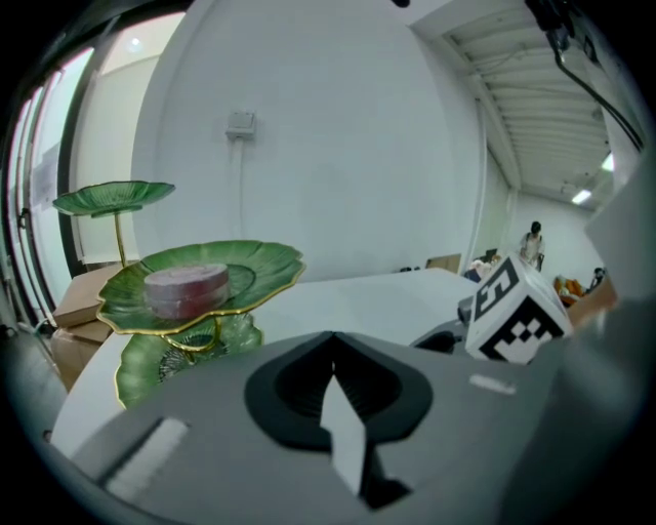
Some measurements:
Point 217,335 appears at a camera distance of 15.6 centimeters.
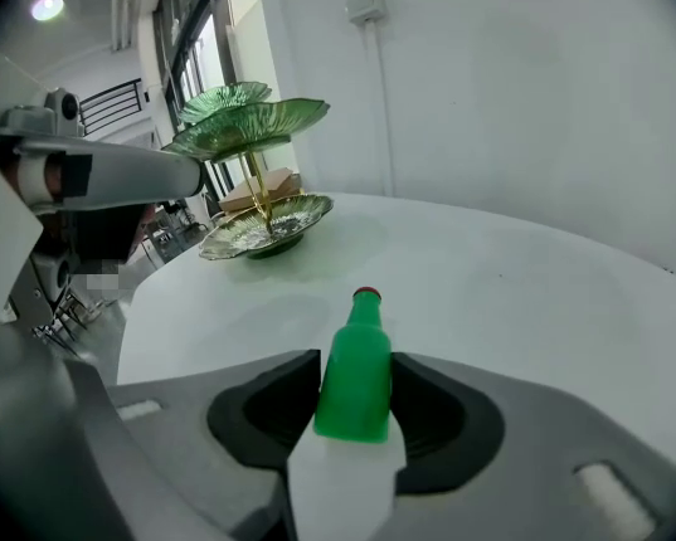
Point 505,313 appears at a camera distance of 13.6 centimeters.
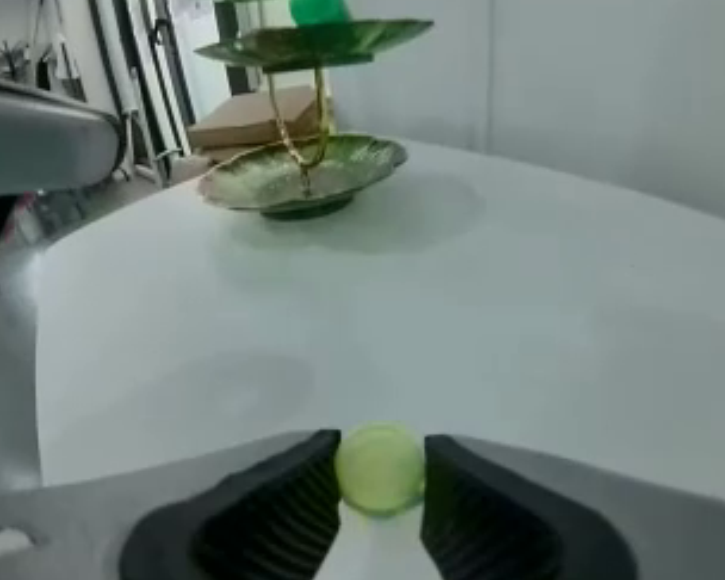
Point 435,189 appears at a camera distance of 41.9 centimeters.
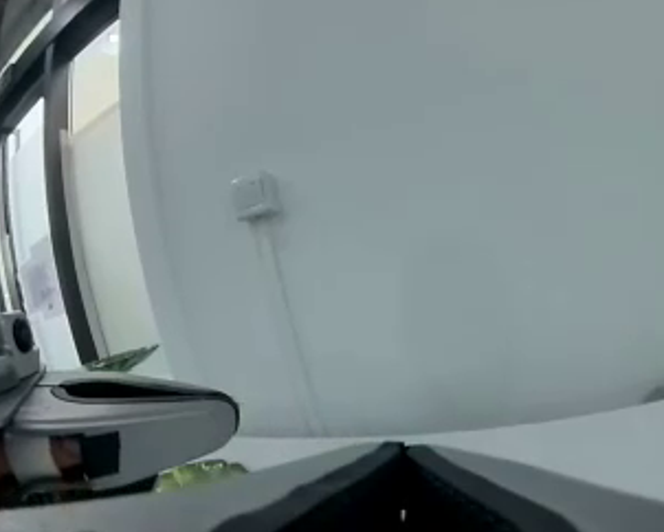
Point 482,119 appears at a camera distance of 53.5 centimeters.
